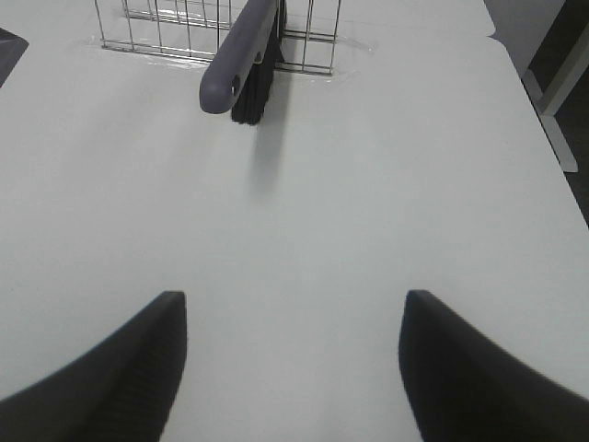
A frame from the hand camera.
[request] How far is pixel (306, 43) to pixel (479, 305)? (Unit: inches)
[reply] ~15.2 in.
[request] How far away does pixel (280, 262) sit from the point where this was shot? (Unit: inches)
[reply] ~16.2 in.
[request] Does pixel (306, 43) appear closer to the camera than pixel (52, 319) in this picture?
[reply] No.
[request] Check which of pixel (347, 200) and pixel (479, 305) is farther from the camera.
[reply] Pixel (347, 200).
[request] Please tell me the depth of pixel (429, 383) as seen from the camera. (Unit: inches)
[reply] ~4.0 in.
[request] How far away does pixel (124, 320) sit from the point where this was shot? (Unit: inches)
[reply] ~14.4 in.
